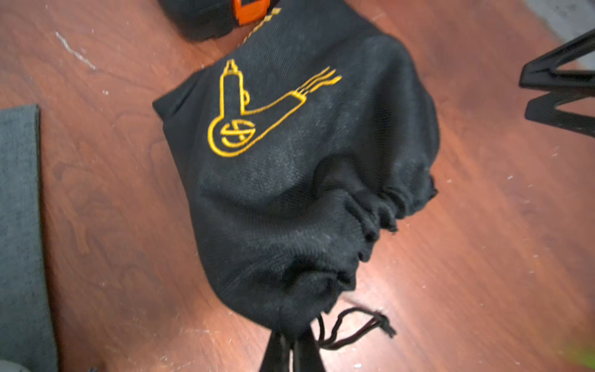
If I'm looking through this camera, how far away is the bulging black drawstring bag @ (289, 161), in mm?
~150 millimeters.

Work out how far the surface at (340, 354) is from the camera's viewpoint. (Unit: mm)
~174 millimeters.

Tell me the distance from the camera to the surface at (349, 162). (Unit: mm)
~148 millimeters.

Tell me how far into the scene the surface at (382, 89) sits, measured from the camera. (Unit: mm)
~160 millimeters.

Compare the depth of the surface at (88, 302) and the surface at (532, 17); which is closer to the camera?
The surface at (88, 302).

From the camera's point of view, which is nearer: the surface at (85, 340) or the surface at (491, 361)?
The surface at (85, 340).

